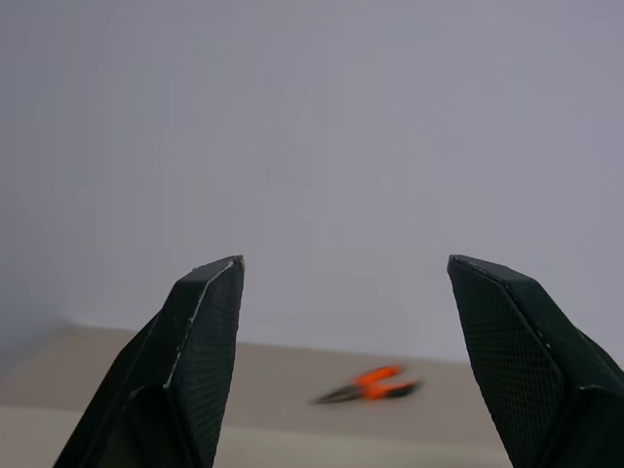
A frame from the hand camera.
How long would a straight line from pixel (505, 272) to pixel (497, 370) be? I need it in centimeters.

Estimated: 2.0 centimetres.

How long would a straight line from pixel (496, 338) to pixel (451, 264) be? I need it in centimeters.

Estimated: 2.9 centimetres.

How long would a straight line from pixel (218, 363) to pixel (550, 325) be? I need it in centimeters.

Estimated: 6.2 centimetres.

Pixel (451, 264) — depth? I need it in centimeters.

About 10.3 centimetres.

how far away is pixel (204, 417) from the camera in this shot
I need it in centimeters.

Its depth is about 6.9 centimetres.

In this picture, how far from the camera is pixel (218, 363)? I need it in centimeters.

Maybe 7.8 centimetres.

